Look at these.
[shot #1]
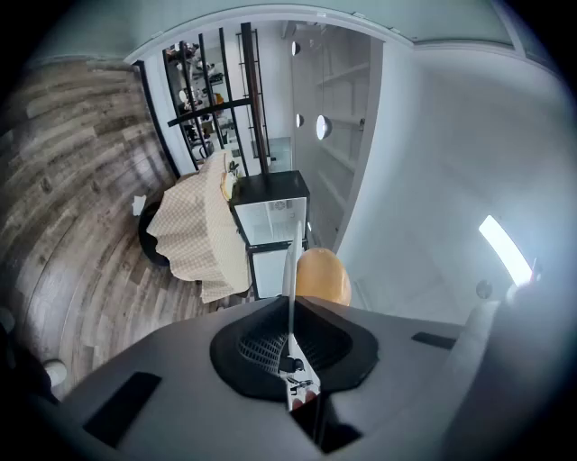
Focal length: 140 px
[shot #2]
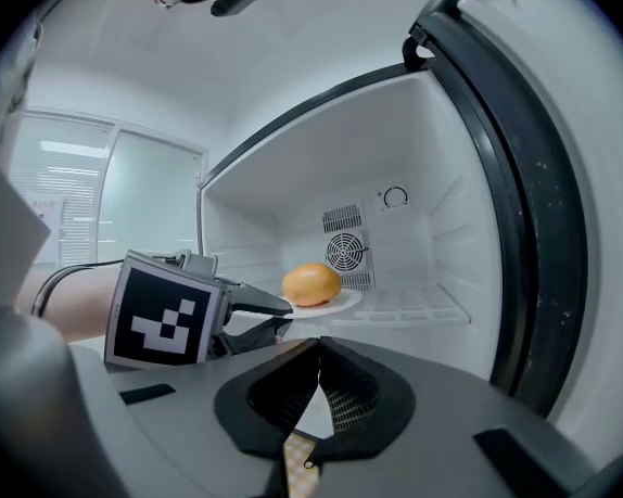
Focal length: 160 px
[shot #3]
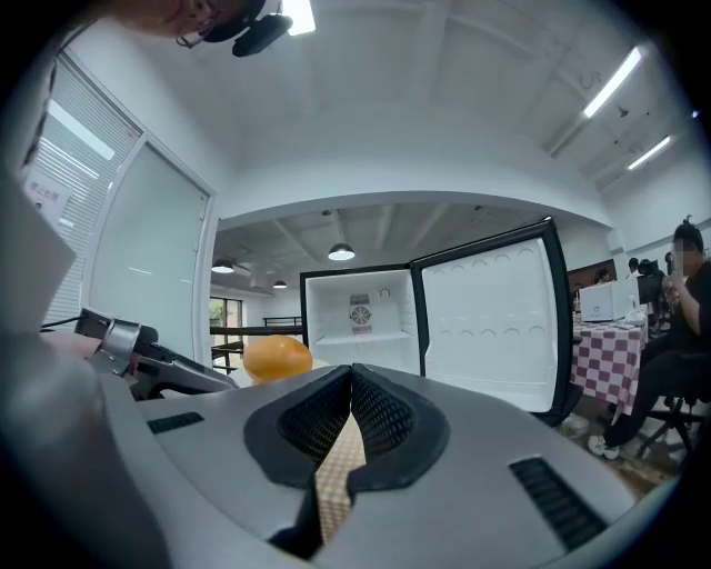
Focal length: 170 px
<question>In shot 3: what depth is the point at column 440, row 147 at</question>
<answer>It's 159 cm away.</answer>
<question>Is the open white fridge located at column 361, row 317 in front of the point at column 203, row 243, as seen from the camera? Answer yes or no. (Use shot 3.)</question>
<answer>yes</answer>
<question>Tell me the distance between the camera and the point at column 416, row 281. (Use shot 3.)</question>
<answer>It's 53 cm away.</answer>
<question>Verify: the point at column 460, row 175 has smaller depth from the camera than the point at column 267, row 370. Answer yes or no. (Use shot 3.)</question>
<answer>no</answer>
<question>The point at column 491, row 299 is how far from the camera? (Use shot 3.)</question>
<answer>Around 34 cm.</answer>
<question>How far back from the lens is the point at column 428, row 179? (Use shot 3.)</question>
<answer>154 cm, roughly.</answer>
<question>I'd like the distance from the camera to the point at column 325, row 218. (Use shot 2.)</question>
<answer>Maybe 39 cm.</answer>
